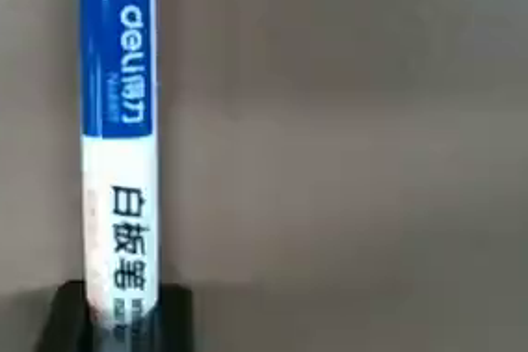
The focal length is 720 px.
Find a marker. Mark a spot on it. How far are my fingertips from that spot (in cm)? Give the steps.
Where the fingertips would meet: at (126, 326), depth ≈ 15.6 cm
Marker: at (118, 58), depth ≈ 13.4 cm
Forward = object depth − fingertip depth = 13.4 − 15.6 = -2.2 cm
Right of the fingertips ≈ 0.0 cm
Down from the fingertips ≈ -5.7 cm
Straight-line distance = √(forward² + right² + down²) = √((-2.2)² + 0.0² + (-5.7)²) = 6.1 cm
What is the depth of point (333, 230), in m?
0.153
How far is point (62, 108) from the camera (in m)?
0.150
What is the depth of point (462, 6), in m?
0.147
